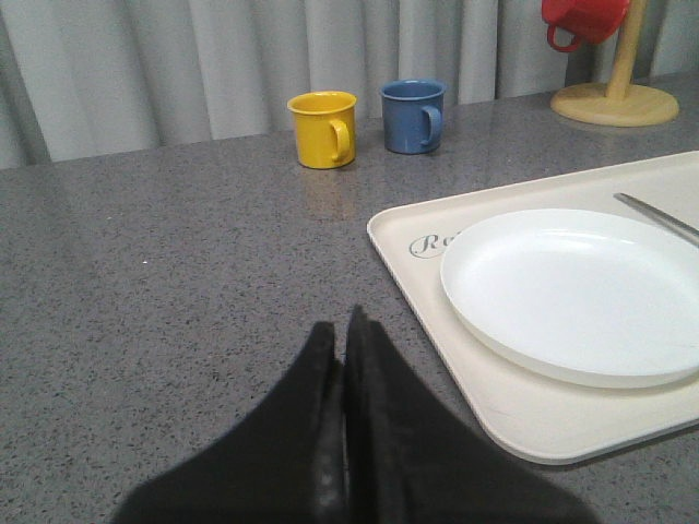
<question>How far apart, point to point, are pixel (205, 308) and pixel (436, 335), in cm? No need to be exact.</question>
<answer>17 cm.</answer>
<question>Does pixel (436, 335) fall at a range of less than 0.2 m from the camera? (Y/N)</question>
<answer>N.</answer>
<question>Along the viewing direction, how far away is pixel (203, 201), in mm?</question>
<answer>552 mm.</answer>
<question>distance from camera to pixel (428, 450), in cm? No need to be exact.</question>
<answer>7 cm.</answer>
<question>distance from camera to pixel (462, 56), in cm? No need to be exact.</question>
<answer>75 cm.</answer>
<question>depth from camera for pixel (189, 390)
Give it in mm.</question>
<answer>324 mm.</answer>
